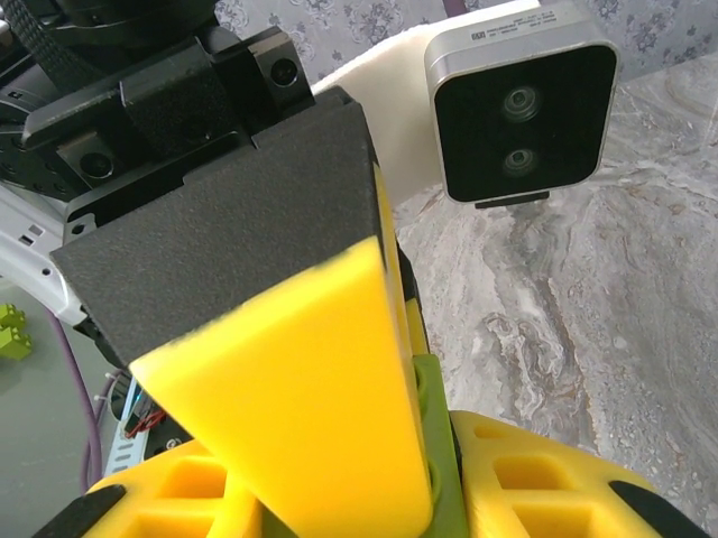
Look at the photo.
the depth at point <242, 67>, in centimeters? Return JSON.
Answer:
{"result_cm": 9.5}
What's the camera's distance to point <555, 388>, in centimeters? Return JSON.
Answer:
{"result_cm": 35.2}
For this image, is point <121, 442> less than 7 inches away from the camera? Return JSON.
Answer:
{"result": false}
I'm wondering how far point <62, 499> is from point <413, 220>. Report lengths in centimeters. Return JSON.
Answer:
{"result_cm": 46.6}
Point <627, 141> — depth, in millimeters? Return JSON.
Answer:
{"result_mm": 506}
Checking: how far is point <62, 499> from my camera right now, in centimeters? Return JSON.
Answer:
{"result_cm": 42.2}
